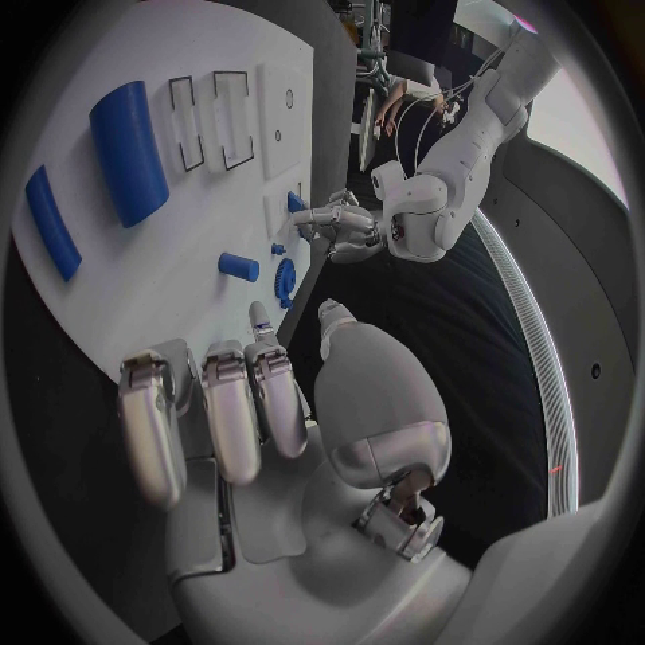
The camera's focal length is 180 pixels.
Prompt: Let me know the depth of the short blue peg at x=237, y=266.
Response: 14.4 cm, roughly.

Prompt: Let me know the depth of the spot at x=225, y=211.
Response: 14.6 cm, roughly.

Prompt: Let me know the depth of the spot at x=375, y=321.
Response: 92.8 cm, roughly.

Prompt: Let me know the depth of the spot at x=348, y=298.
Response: 101.0 cm, roughly.

